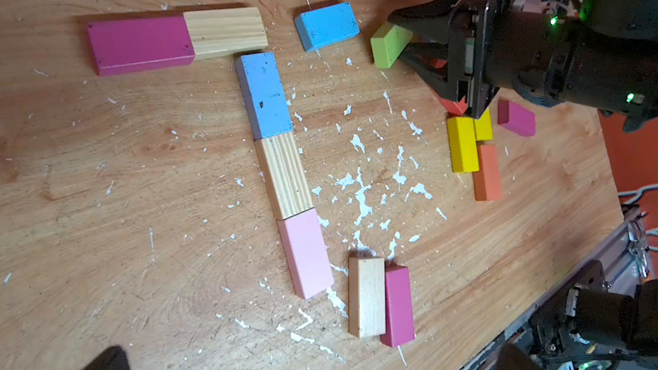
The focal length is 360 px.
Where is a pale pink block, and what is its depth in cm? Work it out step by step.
Location: (300, 230)
Endpoints: (287, 259), (325, 249)
Size in pixels = √((325 - 287)² + (259 - 249)²) = 39 px
Real size ≈ 3.2 cm
Depth = focal length × real size / size in pixels = 360 × 3.2 / 39 = 29.5 cm
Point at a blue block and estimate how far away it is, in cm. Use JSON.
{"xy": [329, 25], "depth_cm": 32.1}
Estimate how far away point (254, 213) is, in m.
0.28
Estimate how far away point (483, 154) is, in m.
0.41
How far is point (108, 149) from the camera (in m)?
0.23
